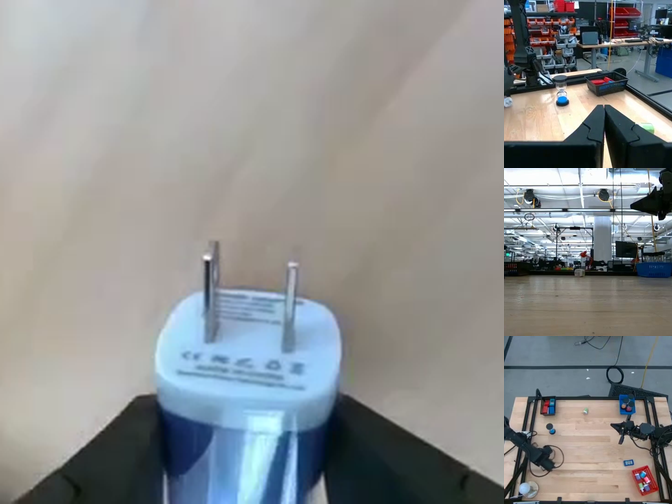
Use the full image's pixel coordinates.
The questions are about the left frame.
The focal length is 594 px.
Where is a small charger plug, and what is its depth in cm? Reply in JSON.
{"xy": [245, 373], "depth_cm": 9.3}
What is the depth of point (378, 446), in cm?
8.3
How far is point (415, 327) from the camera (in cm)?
10.8
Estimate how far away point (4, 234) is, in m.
0.13
